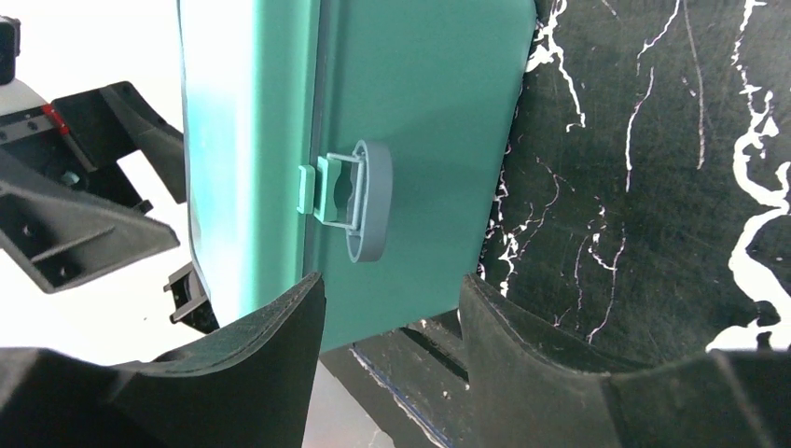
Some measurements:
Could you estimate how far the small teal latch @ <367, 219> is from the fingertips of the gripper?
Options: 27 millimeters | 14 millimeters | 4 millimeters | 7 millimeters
27 millimeters

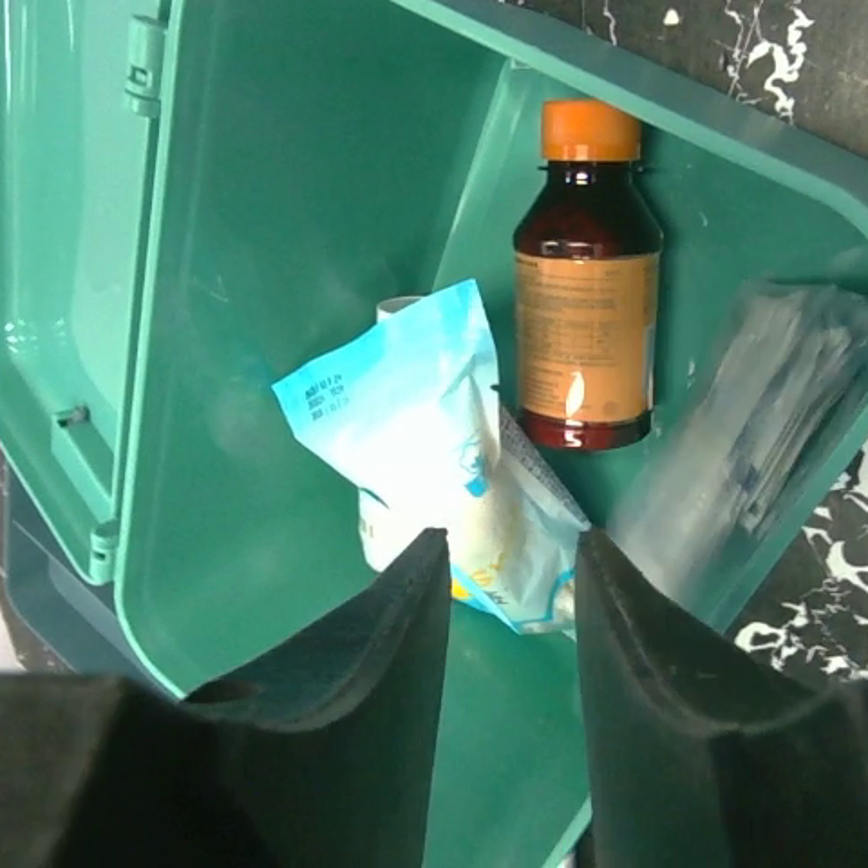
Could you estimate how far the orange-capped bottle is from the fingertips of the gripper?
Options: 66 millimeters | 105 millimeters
105 millimeters

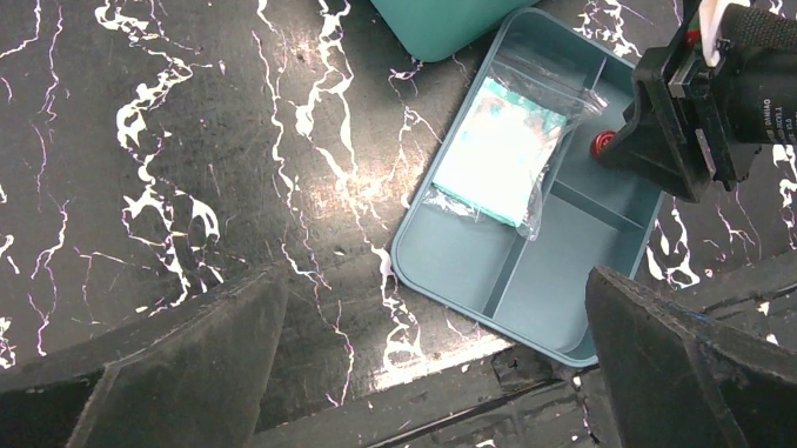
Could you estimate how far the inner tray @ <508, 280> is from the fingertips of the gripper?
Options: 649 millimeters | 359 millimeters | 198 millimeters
198 millimeters

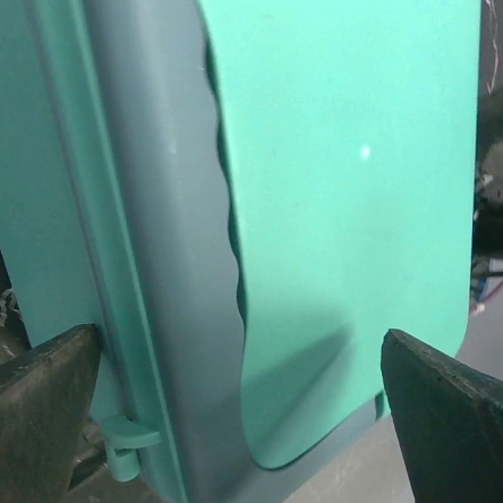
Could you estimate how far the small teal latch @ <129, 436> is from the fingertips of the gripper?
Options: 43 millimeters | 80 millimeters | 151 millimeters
43 millimeters

